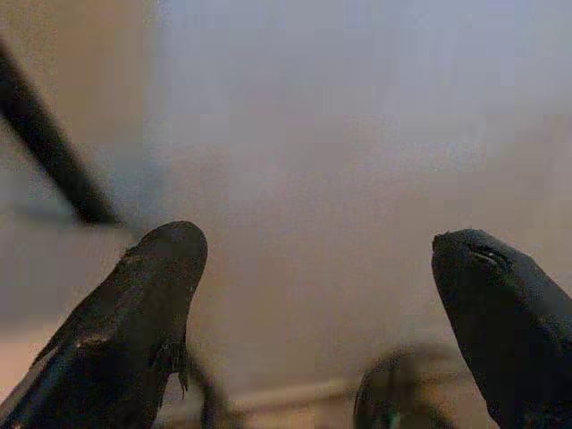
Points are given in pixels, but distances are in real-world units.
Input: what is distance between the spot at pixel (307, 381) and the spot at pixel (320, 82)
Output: Roughly 77.6 cm.
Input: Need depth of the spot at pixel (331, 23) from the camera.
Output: Roughly 29.5 cm.
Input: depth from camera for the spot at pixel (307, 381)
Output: Roughly 89.5 cm.
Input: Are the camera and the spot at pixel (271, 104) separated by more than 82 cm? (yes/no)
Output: No.
